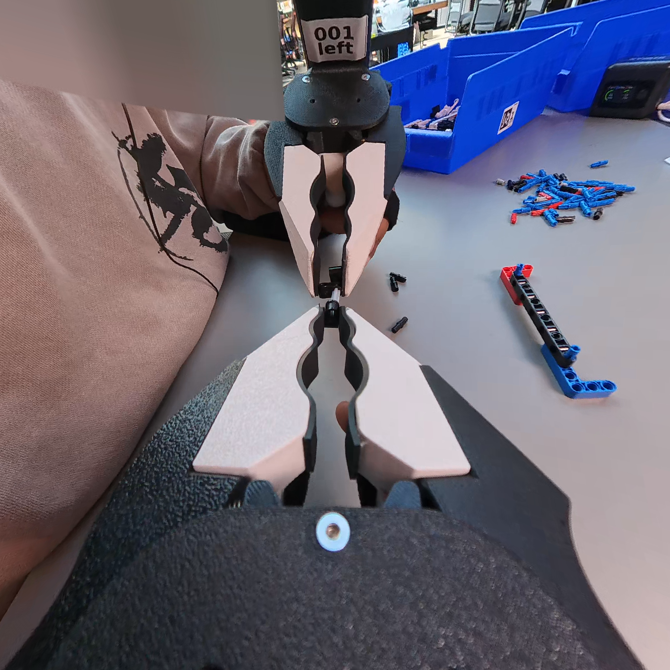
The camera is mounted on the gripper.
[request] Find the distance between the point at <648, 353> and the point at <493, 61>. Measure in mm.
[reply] approx 571 mm
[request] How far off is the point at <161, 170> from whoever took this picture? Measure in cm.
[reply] It's roughly 26 cm from the lens.
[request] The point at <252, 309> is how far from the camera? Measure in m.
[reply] The point at <252, 309> sits about 0.27 m away.
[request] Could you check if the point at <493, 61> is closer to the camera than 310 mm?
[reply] no
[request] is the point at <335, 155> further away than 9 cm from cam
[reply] yes
